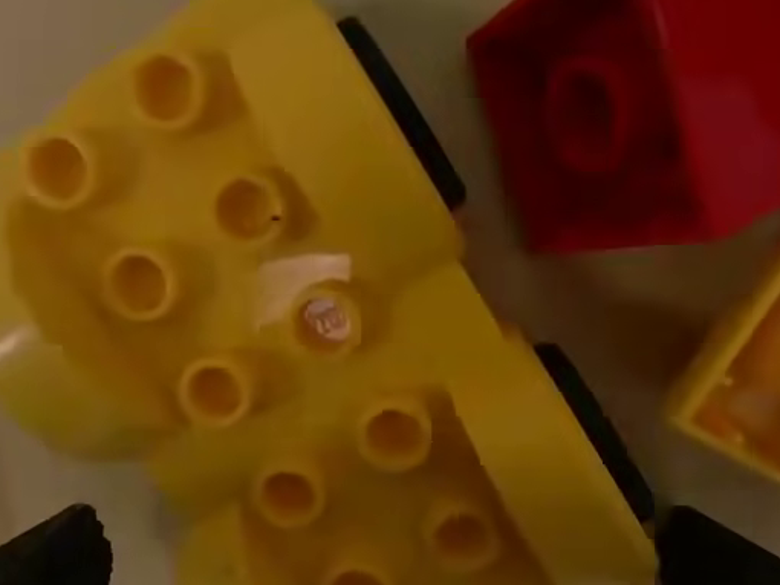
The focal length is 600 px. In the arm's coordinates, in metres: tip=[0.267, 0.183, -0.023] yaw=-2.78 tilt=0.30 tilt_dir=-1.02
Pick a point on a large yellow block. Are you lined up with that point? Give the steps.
Large yellow block: pixel (254, 273)
Going straight down, the gripper lands at: (377, 541)
Error right in the image ≈ -0.013 m
Error up in the image ≈ 0.045 m
Image right, in the arm's axes = (cos(yaw), sin(yaw)) = (cos(-2.78), sin(-2.78)) = (-0.935, -0.354)
Image up, in the arm's axes = (-sin(yaw), cos(yaw)) = (0.354, -0.935)
Move = error right × image right + error up × image up = -0.013 × (-0.935, -0.354) + 0.045 × (0.354, -0.935) = (0.028, -0.037) m
Goal = tip + move = (0.267, 0.183) + (0.028, -0.037) = (0.295, 0.146) m
Distance to move = √(0.028² + (-0.037)²) = 0.046 m
Lined up (within 0.02 m)? 0.046 ≥ 0.02, so no
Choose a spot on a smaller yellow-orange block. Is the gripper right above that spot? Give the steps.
Smaller yellow-orange block: pixel (767, 386)
Going straight down, the gripper lands at: (377, 541)
Error right in the image ≈ 0.051 m
Error up in the image ≈ 0.029 m
Image right, in the arm's axes = (cos(yaw), sin(yaw)) = (cos(-2.78), sin(-2.78)) = (-0.935, -0.354)
Image up, in the arm's axes = (-sin(yaw), cos(yaw)) = (0.354, -0.935)
Move = error right × image right + error up × image up = 0.051 × (-0.935, -0.354) + 0.029 × (0.354, -0.935) = (-0.037, -0.045) m
Goal = tip + move = (0.267, 0.183) + (-0.037, -0.045) = (0.230, 0.138) m
Distance to move = √((-0.037)² + (-0.045)²) = 0.058 m
Lined up (within 0.02 m)? 0.058 ≥ 0.02, so no
